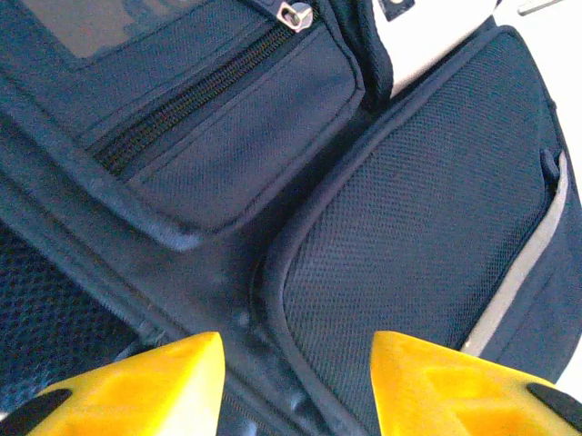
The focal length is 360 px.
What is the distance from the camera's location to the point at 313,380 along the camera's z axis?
121 mm

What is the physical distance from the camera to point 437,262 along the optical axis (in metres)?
0.168

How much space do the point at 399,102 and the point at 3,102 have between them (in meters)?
0.140

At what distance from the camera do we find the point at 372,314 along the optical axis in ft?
0.457

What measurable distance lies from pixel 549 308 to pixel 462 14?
19.0cm

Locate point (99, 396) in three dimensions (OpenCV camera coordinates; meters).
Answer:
(-0.034, 0.032, 0.063)

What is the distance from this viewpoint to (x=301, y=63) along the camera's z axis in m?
0.139

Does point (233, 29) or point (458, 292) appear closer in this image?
point (233, 29)

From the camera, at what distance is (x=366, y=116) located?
0.164m

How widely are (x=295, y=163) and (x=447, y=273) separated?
99mm

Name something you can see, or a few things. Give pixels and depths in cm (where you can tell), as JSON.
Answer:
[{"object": "zipped pocket", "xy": [226, 118], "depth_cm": 12.0}, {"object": "mesh side pocket", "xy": [408, 226]}]

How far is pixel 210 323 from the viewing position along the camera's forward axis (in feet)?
0.394

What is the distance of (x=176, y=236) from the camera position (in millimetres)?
107

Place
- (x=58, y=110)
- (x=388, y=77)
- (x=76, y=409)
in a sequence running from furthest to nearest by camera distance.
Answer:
1. (x=388, y=77)
2. (x=58, y=110)
3. (x=76, y=409)

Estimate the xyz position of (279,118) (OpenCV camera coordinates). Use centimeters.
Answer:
(-0.4, -3.6, 13.0)

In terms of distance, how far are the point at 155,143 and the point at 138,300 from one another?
0.049 m

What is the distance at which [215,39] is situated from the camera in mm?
122
